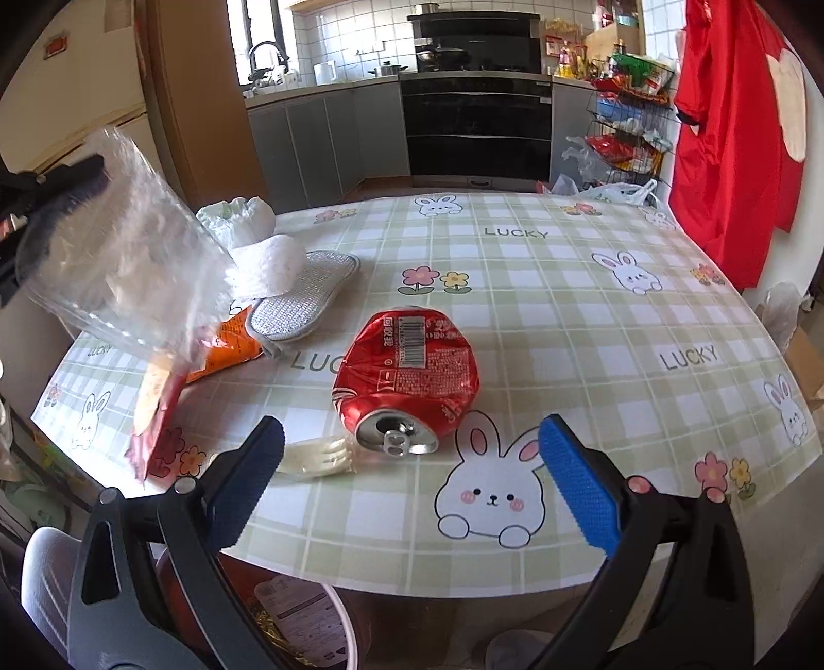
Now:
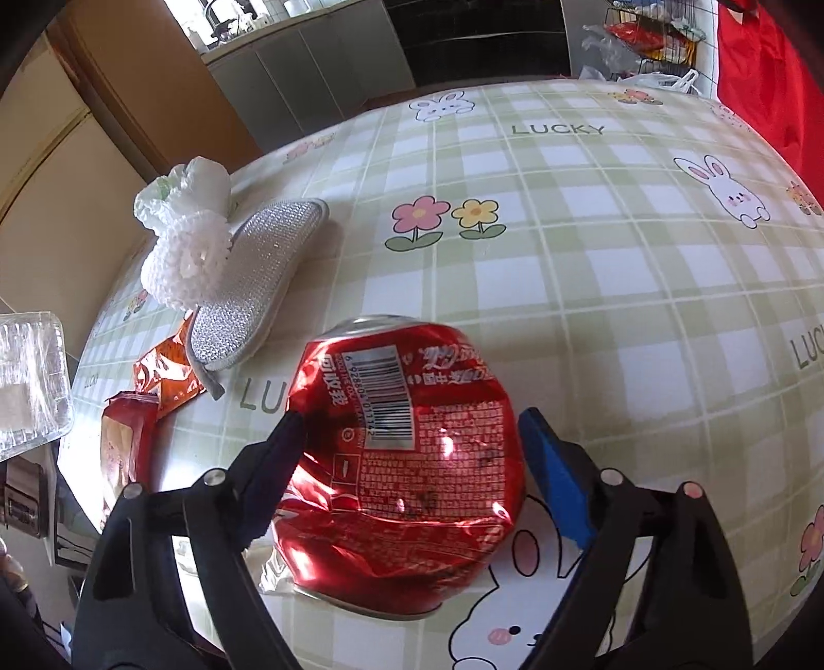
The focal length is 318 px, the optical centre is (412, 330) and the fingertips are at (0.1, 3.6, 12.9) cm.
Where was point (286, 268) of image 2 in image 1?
[334, 288]
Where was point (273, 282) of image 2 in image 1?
[326, 294]
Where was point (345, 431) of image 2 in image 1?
[387, 360]
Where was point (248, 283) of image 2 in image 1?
[306, 292]
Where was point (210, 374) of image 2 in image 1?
[272, 341]
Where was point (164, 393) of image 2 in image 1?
[210, 357]
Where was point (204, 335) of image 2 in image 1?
[267, 318]
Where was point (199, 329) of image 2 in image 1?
[262, 314]
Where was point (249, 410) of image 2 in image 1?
[298, 369]
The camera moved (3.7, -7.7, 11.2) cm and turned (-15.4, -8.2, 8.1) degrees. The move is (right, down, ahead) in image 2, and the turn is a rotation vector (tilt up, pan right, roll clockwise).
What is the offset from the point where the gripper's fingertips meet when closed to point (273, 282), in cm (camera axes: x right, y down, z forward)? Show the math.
Match in image 1: (326, 294)
Lens distortion: too large to triangulate
Estimated depth ≈ 19.0 cm
Right of the camera ≈ -9.0 cm
Down from the camera ≈ -3.1 cm
Offset = (right, down, depth) - fingertips = (-9.0, -3.1, 19.0) - (0.1, 3.6, 12.9) = (-9.1, -6.7, 6.1) cm
Between the fingers? no
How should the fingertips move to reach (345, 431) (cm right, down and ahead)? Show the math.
Match in image 1: (387, 360)
Lens distortion: small
Without the rotation = (387, 360) rotated by (15.4, 8.2, -8.1) degrees = (431, 274)
Parallax in y = 274 - 431 = -157 px
Pixels from centre = 274 - 330 = -56 px
Depth = (focal length · move down - pixels from centre · move ahead) / parallax = (318 · (-7.7) - (-56) · 11.2) / (-157) = (-2448.6 - (-627.2)) / (-157) = -1821.4 / (-157) = 11.6 cm
Right of the camera ≈ -2.6 cm
Down from the camera ≈ 3.9 cm
Offset = (right, down, depth) - fingertips = (-2.6, 3.9, 11.6) - (0.1, 3.6, 12.9) = (-2.7, 0.3, -1.3) cm
Between the fingers? maybe
